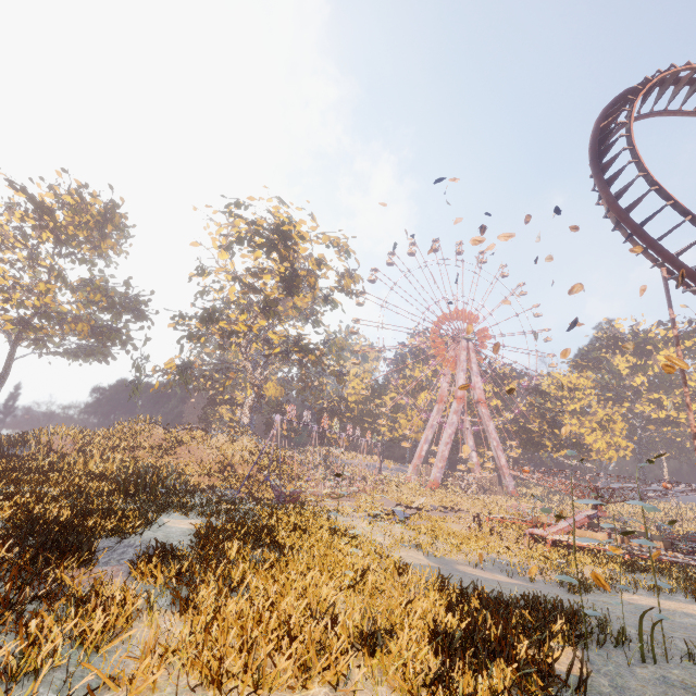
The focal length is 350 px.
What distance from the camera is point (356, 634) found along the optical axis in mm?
5199

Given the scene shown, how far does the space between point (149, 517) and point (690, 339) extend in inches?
2975

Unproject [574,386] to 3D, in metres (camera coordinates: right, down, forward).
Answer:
(32.42, 5.52, 49.75)

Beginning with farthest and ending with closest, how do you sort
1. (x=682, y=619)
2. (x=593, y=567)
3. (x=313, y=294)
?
1. (x=313, y=294)
2. (x=593, y=567)
3. (x=682, y=619)

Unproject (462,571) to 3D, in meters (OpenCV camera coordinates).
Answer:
(3.60, 7.01, 10.92)

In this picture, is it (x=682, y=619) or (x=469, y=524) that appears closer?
(x=682, y=619)

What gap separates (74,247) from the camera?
4406 cm

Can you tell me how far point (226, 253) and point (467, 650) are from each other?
3756cm

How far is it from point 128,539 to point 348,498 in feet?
91.2

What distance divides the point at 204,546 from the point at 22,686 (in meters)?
5.34

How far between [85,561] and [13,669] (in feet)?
11.6

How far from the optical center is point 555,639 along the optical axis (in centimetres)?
588

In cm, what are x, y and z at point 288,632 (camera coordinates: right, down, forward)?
(-79, 379, 464)

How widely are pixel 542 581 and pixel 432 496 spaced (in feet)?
108

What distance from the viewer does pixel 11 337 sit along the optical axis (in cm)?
4278

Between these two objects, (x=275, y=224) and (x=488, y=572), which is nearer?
(x=488, y=572)

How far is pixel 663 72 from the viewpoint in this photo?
15961 mm

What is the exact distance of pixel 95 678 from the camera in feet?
12.9

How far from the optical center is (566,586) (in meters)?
10.9

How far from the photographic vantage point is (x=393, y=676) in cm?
410

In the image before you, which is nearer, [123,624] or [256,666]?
[256,666]

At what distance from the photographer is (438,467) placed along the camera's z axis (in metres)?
53.7

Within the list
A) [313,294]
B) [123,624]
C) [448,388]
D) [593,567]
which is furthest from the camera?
[448,388]
